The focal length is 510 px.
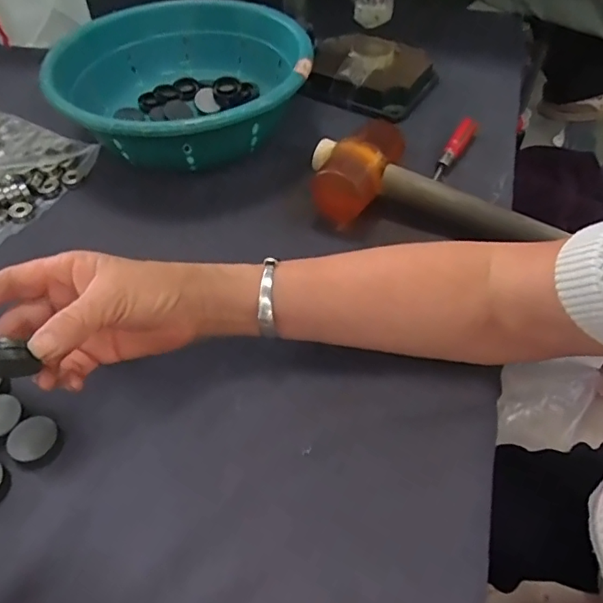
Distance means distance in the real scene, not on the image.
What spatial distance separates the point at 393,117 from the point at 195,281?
14.45 inches

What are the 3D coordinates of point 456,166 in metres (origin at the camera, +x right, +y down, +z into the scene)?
(0.159, -0.137, 0.531)

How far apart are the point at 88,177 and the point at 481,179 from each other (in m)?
0.403

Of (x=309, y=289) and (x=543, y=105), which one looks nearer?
(x=309, y=289)

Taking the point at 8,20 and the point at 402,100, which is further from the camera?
the point at 8,20

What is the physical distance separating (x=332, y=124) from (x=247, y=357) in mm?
353

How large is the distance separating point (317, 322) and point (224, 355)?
0.257 ft

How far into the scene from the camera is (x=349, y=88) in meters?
0.596

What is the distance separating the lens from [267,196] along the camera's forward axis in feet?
1.628

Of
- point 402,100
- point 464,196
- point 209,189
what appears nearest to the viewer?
point 464,196

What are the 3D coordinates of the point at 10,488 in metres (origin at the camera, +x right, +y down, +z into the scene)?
(-0.188, 0.121, 0.326)

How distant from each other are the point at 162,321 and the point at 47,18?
616 mm

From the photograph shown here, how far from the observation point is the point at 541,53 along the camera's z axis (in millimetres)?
1121

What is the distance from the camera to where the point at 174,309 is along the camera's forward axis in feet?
1.064

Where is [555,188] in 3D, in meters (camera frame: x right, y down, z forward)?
(0.441, -0.195, 0.904)

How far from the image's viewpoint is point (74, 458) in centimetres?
33.9

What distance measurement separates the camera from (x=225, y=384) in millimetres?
364

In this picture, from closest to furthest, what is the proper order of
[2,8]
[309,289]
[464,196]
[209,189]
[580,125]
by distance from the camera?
1. [309,289]
2. [464,196]
3. [209,189]
4. [2,8]
5. [580,125]

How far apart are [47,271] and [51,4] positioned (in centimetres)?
57.8

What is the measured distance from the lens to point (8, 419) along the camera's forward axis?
350 mm

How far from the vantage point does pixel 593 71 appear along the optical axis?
1.107 metres

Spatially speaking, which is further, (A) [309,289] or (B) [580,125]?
(B) [580,125]

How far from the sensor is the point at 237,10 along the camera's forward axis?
0.593 metres
